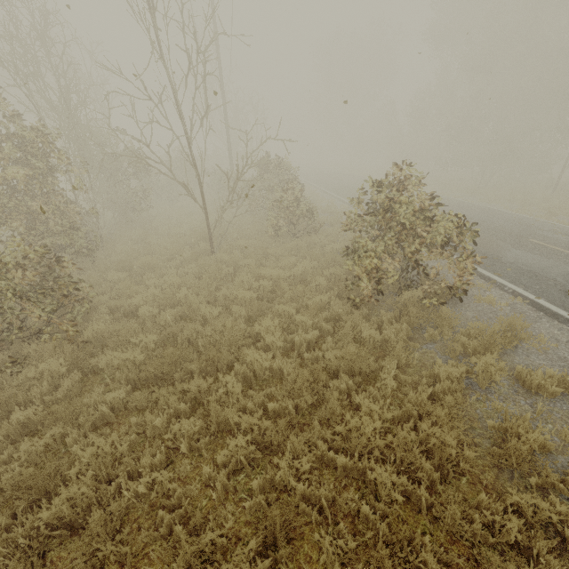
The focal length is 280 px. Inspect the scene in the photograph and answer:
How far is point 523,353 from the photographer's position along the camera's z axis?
220 inches

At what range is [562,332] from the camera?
611 cm

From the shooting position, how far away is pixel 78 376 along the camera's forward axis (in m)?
5.60

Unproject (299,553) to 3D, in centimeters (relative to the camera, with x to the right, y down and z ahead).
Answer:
(16, 294, 311)

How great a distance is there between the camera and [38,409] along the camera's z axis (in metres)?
4.50

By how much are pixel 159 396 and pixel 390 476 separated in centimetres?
357

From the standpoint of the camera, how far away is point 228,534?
3084 millimetres

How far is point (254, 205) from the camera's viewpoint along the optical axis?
49.9 ft

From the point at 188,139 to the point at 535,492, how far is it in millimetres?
10550

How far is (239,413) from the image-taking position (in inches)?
166

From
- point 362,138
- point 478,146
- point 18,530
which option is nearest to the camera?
point 18,530

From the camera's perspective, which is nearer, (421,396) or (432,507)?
(432,507)

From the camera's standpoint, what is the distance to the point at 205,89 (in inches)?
334

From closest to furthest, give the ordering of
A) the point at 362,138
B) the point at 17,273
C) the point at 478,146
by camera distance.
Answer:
1. the point at 17,273
2. the point at 478,146
3. the point at 362,138

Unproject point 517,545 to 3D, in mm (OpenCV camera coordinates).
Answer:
(2527, 2825, 3080)

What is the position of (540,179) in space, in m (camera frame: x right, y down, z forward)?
(22.55, -9.29, 25.09)

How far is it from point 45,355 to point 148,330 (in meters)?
1.85

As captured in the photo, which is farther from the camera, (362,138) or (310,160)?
(310,160)

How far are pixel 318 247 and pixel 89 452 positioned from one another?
29.8ft

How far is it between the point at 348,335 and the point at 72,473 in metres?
4.87

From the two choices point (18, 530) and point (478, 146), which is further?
point (478, 146)

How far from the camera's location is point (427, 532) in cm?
325
